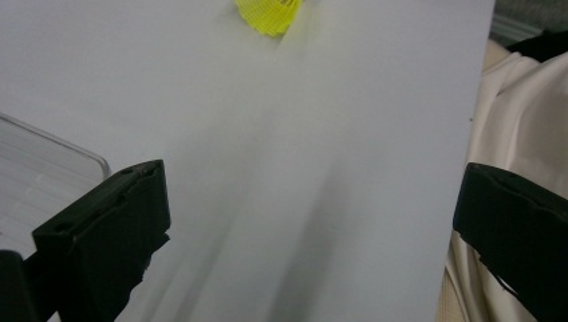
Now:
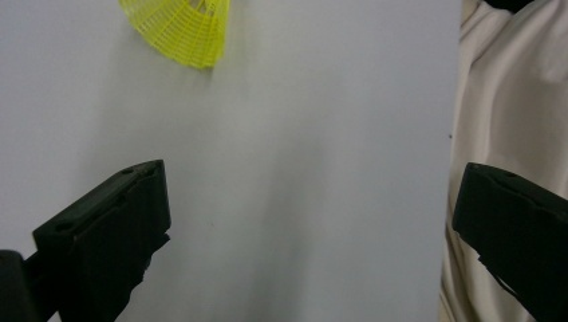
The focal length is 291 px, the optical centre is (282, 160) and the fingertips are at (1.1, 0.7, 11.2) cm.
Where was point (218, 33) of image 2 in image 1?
[292, 16]
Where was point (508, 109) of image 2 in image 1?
[533, 121]
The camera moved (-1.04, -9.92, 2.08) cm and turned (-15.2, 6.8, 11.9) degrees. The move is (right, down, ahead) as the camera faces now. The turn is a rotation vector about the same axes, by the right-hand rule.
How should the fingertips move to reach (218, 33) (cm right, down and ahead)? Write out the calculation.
In image 1: (292, 16)
Lens distortion: small
With the camera's turn undone = (292, 16) rotated by (15.2, -6.8, -11.9) degrees = (211, -94)
Disparity in y = -94 − 33 = -127 px
Pixels from centre = -94 − 160 = -254 px
Depth = (focal length × move down − pixels from centre × move ahead) / disparity = (291 × (-9.92) − (-254) × 2.08) / (-127) = (-2886.72 − (-528.32)) / (-127) = -2358.4 / (-127) = 18.6 cm
Right of the camera = (x − centre x) × depth / focal length = (218 − 282) × 18.6 / 291 = -4.1 cm
Down from the camera = (y − centre y) × depth / focal length = (33 − 160) × 18.6 / 291 = -8.1 cm
From the fingertips = (right, down, depth) − fingertips = (-4.1, -8.1, 18.6) − (1.1, 0.7, 11.2) = (-5.2, -8.8, 7.4) cm
If I closed now, would that point be between the fingertips? no
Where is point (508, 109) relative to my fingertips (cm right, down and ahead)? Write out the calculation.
In image 1: (533, 121)
Lens distortion: small
With the camera's turn undone = (533, 121) rotated by (15.2, -6.8, -11.9) degrees = (477, -4)
Disparity in y = -4 − 109 = -113 px
Pixels from centre = -4 − 160 = -164 px
Depth = (focal length × move down − pixels from centre × move ahead) / disparity = (291 × (-9.92) − (-164) × 2.08) / (-113) = (-2886.72 − (-341.12)) / (-113) = -2545.6 / (-113) = 22.5 cm
Right of the camera ≈ 17.7 cm
Down from the camera ≈ -4.0 cm
From the fingertips = (right, down, depth) − fingertips = (17.7, -4.0, 22.5) − (1.1, 0.7, 11.2) = (16.6, -4.7, 11.3) cm
If I closed now, would that point be between the fingertips? no
